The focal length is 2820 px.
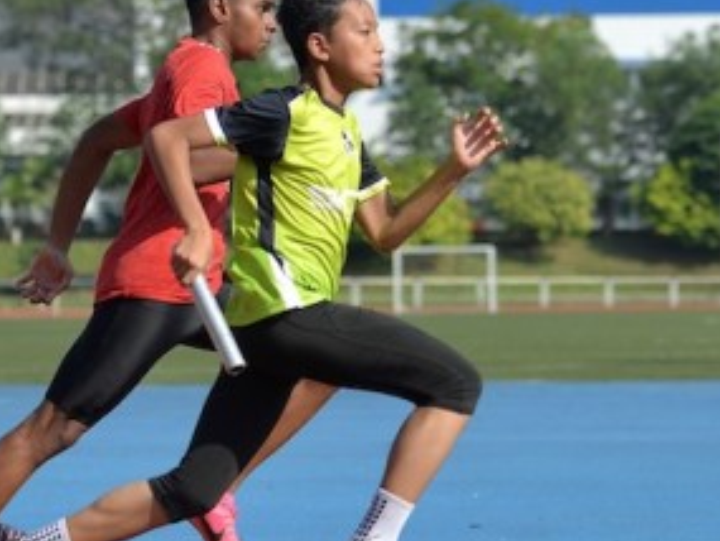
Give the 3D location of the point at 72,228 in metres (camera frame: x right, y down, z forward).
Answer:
(-0.84, -0.12, 8.19)

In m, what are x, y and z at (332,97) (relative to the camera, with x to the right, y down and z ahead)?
(-0.07, -0.46, 7.52)

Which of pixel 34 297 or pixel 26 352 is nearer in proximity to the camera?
pixel 34 297

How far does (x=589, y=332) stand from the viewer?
41.4 metres

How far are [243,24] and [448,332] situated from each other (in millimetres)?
35151

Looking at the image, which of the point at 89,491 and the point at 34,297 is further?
the point at 89,491

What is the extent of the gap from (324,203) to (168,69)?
2.20ft

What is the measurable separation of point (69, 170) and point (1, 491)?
108 cm

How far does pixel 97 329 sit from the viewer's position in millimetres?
7393

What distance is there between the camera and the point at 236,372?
7.14 meters

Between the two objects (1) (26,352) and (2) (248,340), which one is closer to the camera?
(2) (248,340)

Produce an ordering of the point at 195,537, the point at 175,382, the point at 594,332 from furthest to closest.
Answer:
the point at 594,332 → the point at 175,382 → the point at 195,537

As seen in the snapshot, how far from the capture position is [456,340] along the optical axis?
38871 mm

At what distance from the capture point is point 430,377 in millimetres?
7462

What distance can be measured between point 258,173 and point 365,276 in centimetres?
5623

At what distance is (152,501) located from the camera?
24.5ft

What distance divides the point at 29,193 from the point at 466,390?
71874 millimetres

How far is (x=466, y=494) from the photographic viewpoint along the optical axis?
1338 centimetres

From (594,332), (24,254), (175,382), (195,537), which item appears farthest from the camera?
(24,254)

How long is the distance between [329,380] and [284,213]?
0.46 m

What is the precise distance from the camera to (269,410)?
7537mm

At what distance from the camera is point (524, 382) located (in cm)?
2504

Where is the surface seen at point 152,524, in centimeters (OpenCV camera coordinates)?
(-55, 67, 748)
